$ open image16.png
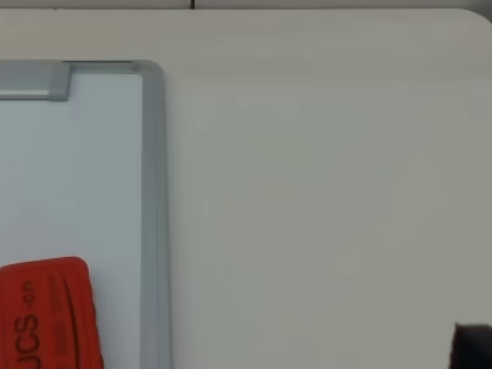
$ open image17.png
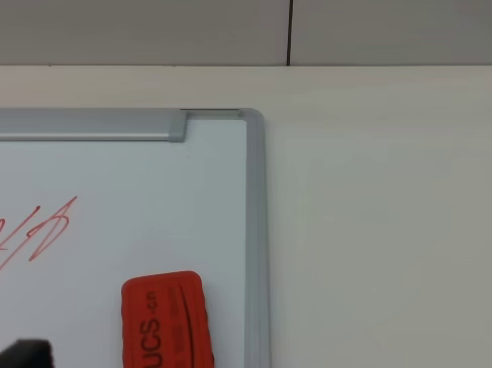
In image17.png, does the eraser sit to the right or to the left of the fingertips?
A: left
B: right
A: left
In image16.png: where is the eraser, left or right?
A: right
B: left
B: left
